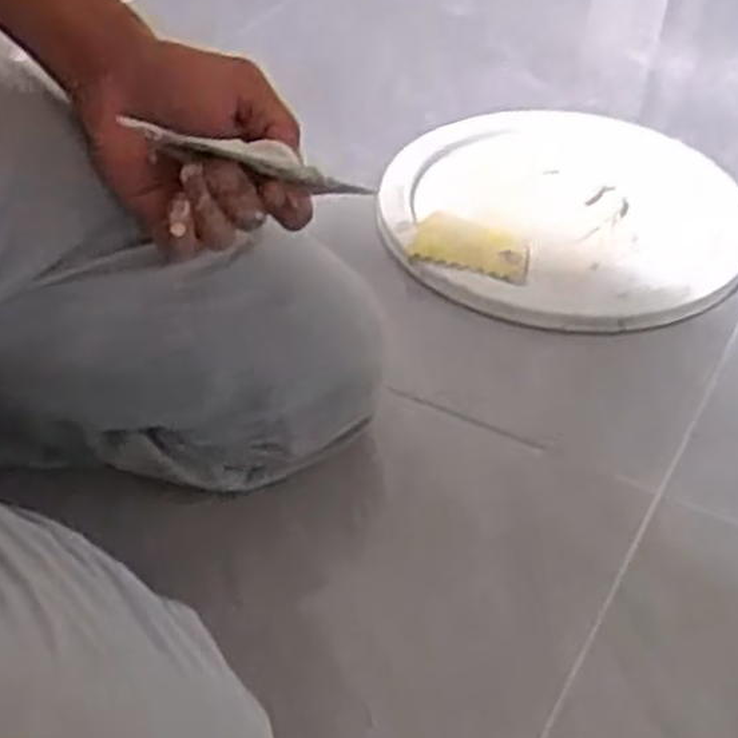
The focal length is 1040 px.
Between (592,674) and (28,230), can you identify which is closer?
(28,230)

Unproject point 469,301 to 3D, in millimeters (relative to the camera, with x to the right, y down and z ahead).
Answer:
(75, -50, 780)

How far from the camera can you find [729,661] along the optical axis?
22.72 inches

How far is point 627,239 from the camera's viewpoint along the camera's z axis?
2.774ft

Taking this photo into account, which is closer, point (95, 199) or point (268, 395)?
point (95, 199)

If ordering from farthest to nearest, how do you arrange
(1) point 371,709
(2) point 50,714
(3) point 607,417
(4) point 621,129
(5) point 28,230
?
(4) point 621,129 > (3) point 607,417 > (1) point 371,709 > (5) point 28,230 > (2) point 50,714

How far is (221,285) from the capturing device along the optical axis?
55.9cm

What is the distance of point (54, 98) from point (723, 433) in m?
0.473

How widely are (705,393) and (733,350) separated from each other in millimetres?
65

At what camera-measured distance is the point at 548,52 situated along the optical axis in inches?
44.47

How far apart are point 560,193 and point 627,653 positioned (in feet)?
1.453

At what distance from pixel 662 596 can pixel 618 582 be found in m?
0.027

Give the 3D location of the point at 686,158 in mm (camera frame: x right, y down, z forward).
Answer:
(273, -181, 905)

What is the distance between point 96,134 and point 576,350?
375mm

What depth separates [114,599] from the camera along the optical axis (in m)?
0.416

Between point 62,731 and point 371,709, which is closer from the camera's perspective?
point 62,731

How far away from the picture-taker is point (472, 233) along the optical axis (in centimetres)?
85.3

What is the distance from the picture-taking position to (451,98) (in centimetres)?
105.7

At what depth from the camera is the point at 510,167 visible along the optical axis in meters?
0.909

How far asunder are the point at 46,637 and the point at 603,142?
70.2 centimetres

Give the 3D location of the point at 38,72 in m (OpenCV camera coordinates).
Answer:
(-0.165, -0.148, 0.524)

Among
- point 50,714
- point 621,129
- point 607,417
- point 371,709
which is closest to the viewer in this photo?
point 50,714

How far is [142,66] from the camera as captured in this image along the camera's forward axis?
513mm
